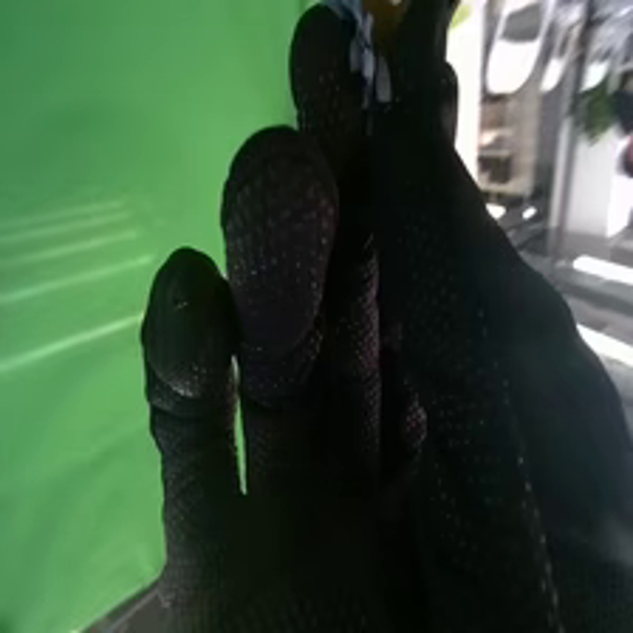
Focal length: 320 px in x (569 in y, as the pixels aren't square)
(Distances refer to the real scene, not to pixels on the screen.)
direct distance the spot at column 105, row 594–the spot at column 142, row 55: 105.4 centimetres
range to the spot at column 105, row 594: 114.7 centimetres
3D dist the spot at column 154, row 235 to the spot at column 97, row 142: 20.6 centimetres
